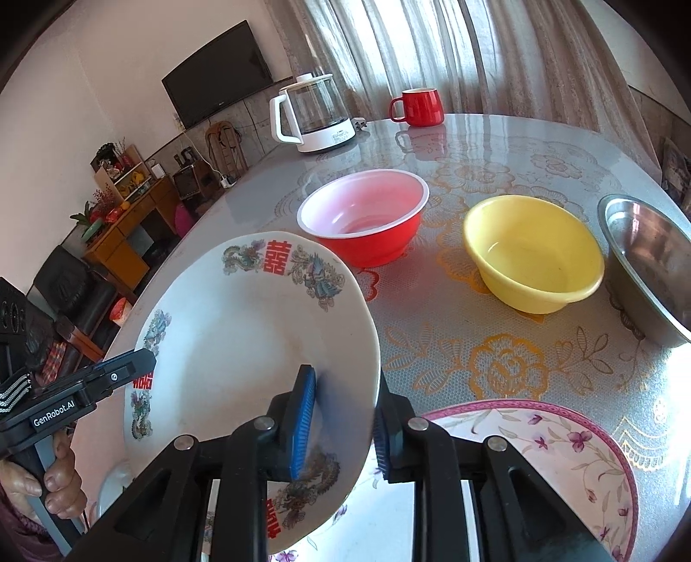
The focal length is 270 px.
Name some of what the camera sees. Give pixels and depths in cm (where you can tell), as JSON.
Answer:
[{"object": "red bowl", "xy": [367, 216], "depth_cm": 26.0}, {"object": "white plate", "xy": [242, 337], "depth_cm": 16.5}, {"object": "yellow bowl", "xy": [536, 251], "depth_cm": 18.2}, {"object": "steel bowl", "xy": [648, 260]}, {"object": "pink-rimmed floral plate", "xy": [540, 454], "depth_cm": 9.3}]

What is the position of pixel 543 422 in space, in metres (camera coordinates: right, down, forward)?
(0.105, 0.062, 0.096)

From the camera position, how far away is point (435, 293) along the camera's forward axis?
0.20m

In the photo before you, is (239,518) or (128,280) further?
(128,280)

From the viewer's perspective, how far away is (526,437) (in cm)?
10.1

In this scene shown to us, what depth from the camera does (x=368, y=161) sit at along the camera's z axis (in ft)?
1.32

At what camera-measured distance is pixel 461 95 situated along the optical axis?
1117mm

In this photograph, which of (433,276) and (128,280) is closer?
(433,276)

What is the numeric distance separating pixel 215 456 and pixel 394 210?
0.24 m

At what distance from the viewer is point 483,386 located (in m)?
0.14

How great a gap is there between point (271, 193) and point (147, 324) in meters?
0.34

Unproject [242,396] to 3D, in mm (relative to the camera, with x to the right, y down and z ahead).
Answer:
(-59, 57, 147)

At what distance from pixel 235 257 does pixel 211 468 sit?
143 mm

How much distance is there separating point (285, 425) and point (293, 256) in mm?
105

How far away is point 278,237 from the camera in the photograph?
163 mm

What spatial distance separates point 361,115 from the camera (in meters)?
1.42

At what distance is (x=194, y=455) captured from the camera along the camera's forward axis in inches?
2.39
